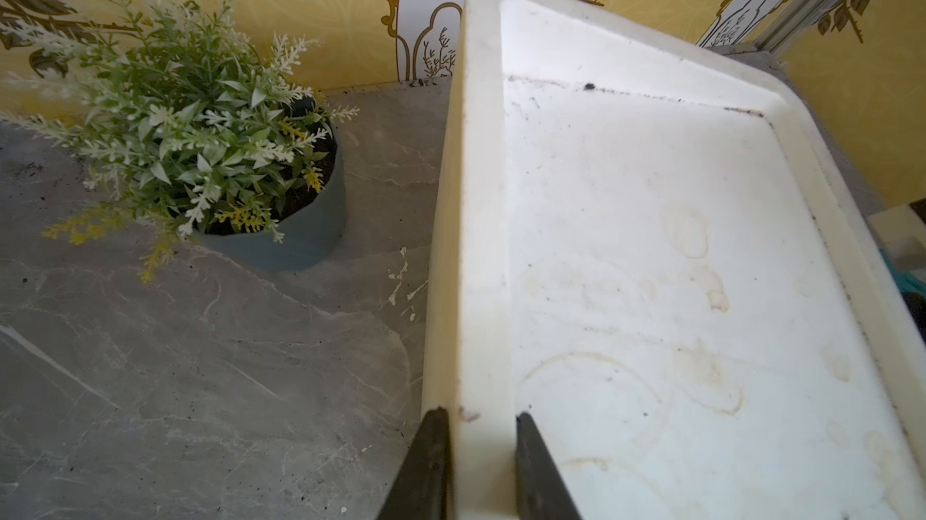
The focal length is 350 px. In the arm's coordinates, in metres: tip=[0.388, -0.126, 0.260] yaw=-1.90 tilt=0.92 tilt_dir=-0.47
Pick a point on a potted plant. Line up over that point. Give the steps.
Potted plant: pixel (207, 145)
Spot straight below the gripper: (473, 430)
Error right in the image ≈ -0.140 m
Error up in the image ≈ 0.133 m
Image right, in the arm's axes = (cos(yaw), sin(yaw)) = (cos(-1.90), sin(-1.90)) = (-0.323, -0.946)
Image up, in the arm's axes = (-sin(yaw), cos(yaw)) = (0.946, -0.323)
Move = error right × image right + error up × image up = -0.140 × (-0.323, -0.946) + 0.133 × (0.946, -0.323) = (0.171, 0.089) m
Target = tip + move = (0.388, -0.126) + (0.171, 0.089) = (0.559, -0.037) m
Length of the move = √(0.171² + 0.089²) = 0.193 m
Lined up before moving (within 0.02 m)? 0.193 ≥ 0.02, so no
